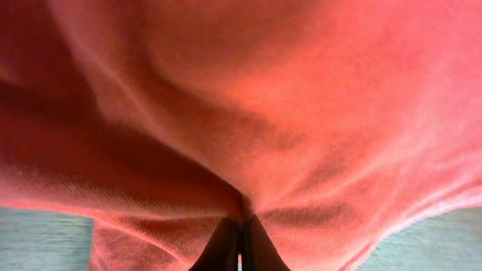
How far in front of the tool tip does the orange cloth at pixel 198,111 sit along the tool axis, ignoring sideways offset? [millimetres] 13
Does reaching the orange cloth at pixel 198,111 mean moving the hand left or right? left
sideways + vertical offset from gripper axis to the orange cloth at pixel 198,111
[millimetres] 15 to the left; 41 up
